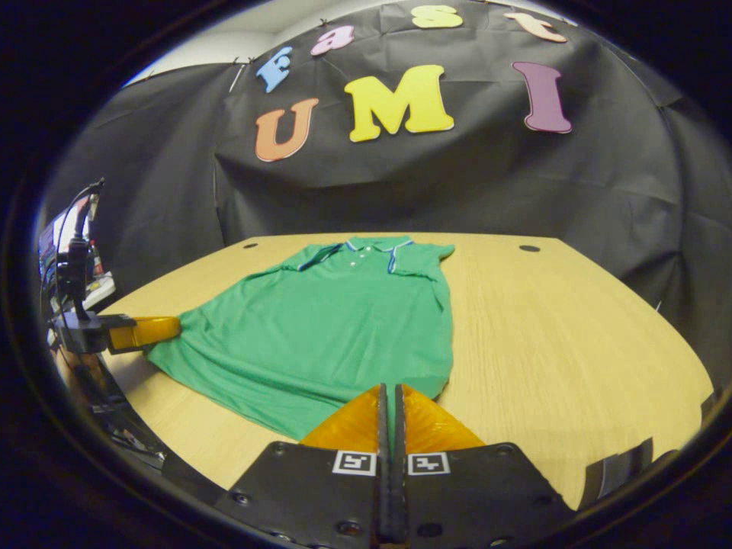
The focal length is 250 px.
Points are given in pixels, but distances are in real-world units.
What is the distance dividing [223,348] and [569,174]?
2.859 feet

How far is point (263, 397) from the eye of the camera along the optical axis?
0.607 feet

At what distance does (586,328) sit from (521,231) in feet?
1.65

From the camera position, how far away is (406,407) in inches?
4.32

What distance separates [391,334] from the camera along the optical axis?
270 millimetres

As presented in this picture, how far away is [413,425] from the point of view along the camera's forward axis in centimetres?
9.1

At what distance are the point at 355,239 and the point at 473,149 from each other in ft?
1.45

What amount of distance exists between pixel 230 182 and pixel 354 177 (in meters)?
0.65

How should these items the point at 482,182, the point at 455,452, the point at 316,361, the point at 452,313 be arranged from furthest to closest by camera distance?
the point at 482,182 → the point at 452,313 → the point at 316,361 → the point at 455,452

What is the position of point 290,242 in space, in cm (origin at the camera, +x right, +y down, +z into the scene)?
(-24.8, -11.9, 76.0)

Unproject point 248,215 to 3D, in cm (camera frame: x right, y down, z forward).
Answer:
(-53.3, -30.0, 98.0)

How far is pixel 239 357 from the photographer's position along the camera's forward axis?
0.806ft

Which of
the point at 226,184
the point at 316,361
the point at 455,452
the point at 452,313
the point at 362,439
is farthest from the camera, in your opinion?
the point at 226,184

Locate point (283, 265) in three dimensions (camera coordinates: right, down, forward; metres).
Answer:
(-0.181, -0.022, 0.511)

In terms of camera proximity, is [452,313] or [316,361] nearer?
[316,361]

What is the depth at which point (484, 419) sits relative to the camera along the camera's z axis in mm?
138

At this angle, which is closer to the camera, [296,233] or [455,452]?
[455,452]

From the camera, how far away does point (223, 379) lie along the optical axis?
0.675 ft

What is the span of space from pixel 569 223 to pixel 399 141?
58.4cm

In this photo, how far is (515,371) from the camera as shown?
177 mm

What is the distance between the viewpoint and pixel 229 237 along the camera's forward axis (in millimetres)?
1030

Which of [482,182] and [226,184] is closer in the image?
[482,182]

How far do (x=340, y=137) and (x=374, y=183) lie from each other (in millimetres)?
236
